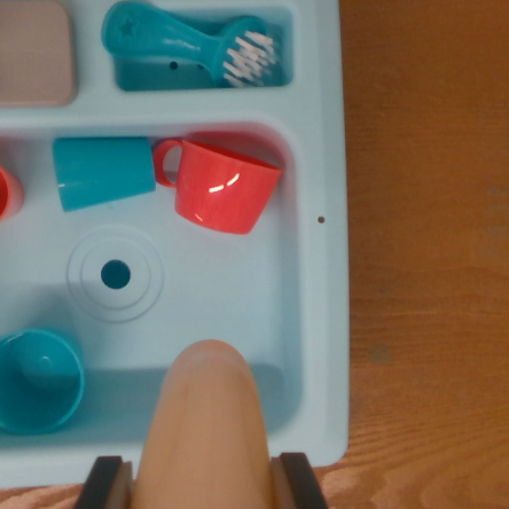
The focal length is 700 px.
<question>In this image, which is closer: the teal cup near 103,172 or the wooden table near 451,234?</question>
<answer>teal cup</answer>
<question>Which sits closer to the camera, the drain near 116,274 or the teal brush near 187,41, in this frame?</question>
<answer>teal brush</answer>
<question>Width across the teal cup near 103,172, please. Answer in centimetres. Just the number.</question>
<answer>3.5</answer>
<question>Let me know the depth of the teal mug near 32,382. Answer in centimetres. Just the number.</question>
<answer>41.8</answer>
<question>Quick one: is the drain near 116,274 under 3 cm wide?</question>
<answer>yes</answer>
